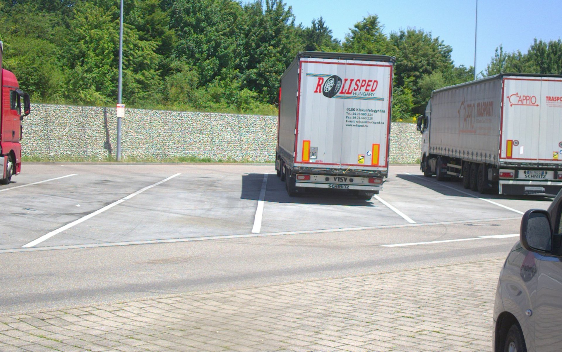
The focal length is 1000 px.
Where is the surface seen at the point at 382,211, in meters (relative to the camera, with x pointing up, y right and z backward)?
(-1.00, 2.67, -25.90)

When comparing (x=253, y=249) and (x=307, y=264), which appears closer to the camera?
(x=307, y=264)

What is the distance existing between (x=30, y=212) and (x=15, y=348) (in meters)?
14.5

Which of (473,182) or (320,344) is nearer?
(320,344)

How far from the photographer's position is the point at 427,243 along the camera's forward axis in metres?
17.3

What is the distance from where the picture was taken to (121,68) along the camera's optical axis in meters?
52.0

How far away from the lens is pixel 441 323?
8485 mm

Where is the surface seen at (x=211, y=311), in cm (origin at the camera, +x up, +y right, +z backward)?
(-119, -59, -870)

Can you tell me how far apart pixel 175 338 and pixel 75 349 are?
80 centimetres

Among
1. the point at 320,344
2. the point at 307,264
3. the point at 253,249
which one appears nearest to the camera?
the point at 320,344

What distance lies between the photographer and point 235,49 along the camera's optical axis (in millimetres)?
57708

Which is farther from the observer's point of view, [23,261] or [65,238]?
[65,238]

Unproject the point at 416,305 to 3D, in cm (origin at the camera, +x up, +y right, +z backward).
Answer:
(-124, 130, -944)

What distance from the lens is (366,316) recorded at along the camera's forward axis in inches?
342

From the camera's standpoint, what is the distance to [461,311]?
29.8 feet

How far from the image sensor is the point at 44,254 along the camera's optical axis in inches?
577

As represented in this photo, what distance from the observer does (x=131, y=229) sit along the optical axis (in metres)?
18.5

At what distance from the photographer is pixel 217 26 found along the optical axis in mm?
57340

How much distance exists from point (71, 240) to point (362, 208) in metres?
10.6

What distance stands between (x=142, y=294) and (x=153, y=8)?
4696 centimetres

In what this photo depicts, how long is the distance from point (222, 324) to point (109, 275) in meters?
4.43

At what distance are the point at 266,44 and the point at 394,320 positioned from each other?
52.8 m

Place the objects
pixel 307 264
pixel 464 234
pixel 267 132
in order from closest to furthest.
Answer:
1. pixel 307 264
2. pixel 464 234
3. pixel 267 132
